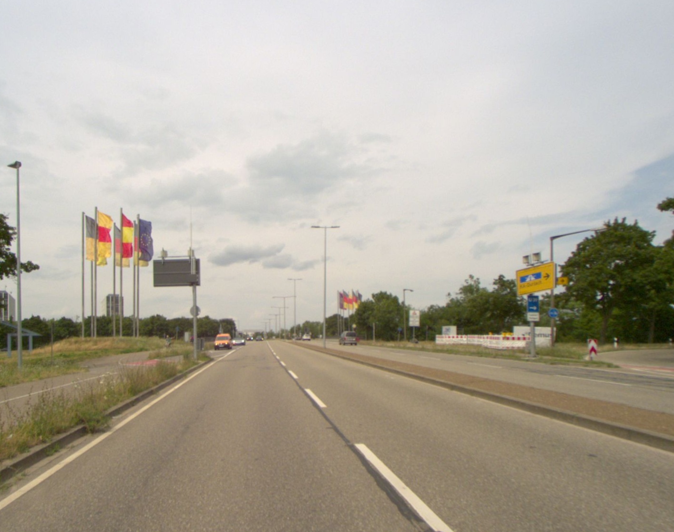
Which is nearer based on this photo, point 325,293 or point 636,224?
point 325,293

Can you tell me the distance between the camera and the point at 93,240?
193 feet

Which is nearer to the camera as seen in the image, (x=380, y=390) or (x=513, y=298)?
(x=380, y=390)

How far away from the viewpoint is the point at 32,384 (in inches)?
449

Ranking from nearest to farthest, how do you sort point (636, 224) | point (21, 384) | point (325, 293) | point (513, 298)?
point (21, 384) → point (325, 293) → point (636, 224) → point (513, 298)

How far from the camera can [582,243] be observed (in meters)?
59.2

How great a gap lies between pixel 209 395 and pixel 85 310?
188ft

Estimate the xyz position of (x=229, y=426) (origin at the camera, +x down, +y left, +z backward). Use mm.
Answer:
(2878, 1963, -7314)

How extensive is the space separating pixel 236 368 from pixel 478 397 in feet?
41.9

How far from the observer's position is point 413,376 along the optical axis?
550 inches

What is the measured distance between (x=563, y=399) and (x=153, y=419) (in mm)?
8268

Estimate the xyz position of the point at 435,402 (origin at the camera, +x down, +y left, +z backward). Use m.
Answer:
(3.06, -2.08, -9.93)

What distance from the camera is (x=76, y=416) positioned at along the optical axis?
6263 millimetres

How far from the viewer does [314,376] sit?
1589 cm

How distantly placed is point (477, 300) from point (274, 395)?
201 feet

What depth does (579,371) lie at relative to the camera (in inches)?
749

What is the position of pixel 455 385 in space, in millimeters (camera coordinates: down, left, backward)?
(3201, -2980, -12007)

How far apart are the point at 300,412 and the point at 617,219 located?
58173mm

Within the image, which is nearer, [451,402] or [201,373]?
[451,402]

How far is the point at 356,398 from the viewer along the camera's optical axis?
34.6 feet

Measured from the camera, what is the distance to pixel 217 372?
18.0m

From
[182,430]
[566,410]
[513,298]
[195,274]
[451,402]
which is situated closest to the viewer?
[182,430]

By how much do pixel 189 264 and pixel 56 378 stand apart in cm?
1106
